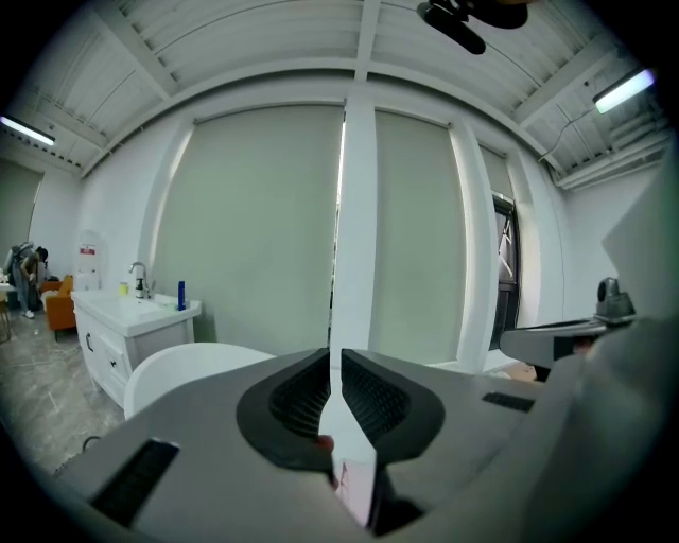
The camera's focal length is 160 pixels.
In the real scene, the spot at (370, 398) and the spot at (346, 136) are separated by 125cm, point to point.
Of the pair the spot at (370, 398) and the spot at (239, 273), the one farther out is the spot at (239, 273).
In terms of distance to the camera, between the spot at (438, 326) and the spot at (346, 136) the larger belongs to the spot at (438, 326).
Straight-line distance, the spot at (239, 273) to the spot at (398, 164): 136cm.
